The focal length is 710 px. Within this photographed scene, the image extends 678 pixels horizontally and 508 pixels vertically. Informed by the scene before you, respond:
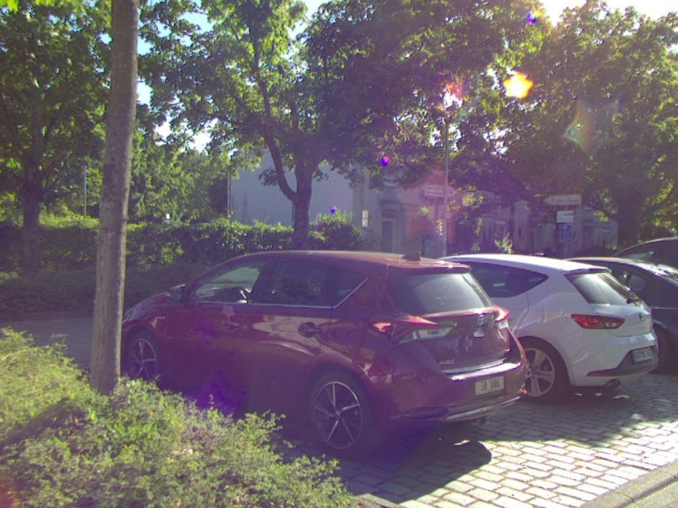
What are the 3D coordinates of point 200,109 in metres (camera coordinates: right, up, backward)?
(-3.82, 3.78, -19.10)

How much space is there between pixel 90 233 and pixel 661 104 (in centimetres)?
2545

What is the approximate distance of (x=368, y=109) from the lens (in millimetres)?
17806

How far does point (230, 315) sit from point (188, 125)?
15.1 meters

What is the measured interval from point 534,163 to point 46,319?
76.2 feet

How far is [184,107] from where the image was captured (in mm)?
20650

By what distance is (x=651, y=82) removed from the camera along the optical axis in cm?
2743

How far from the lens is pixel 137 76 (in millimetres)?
4506

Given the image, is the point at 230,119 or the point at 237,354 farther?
the point at 230,119

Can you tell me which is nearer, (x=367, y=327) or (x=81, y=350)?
(x=367, y=327)

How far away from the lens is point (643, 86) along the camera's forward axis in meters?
29.3

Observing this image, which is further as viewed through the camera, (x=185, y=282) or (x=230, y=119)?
(x=230, y=119)

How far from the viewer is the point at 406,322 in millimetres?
5160

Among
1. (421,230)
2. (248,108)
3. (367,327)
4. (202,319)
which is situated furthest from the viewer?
(421,230)

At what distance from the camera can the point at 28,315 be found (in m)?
11.0

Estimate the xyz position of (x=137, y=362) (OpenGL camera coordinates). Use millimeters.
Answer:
(-2050, -1056, -7021)

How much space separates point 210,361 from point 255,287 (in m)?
0.75

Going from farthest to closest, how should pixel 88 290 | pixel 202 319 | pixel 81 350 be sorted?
pixel 88 290
pixel 81 350
pixel 202 319

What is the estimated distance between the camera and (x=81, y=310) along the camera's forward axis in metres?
11.9

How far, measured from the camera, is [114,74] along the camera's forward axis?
4396 millimetres

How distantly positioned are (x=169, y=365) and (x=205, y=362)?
558mm

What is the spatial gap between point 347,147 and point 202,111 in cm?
494

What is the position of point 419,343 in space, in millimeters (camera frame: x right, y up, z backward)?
(536, -595, -4945)
